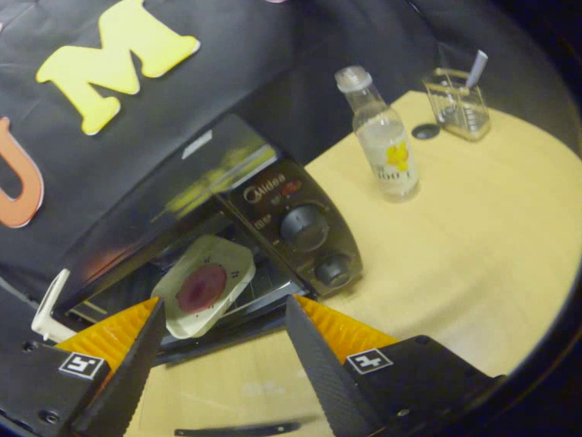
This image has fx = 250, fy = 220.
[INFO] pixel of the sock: no sock visible
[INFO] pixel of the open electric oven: <294, 220>
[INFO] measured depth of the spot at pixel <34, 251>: 41.9 cm
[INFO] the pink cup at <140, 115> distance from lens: not visible
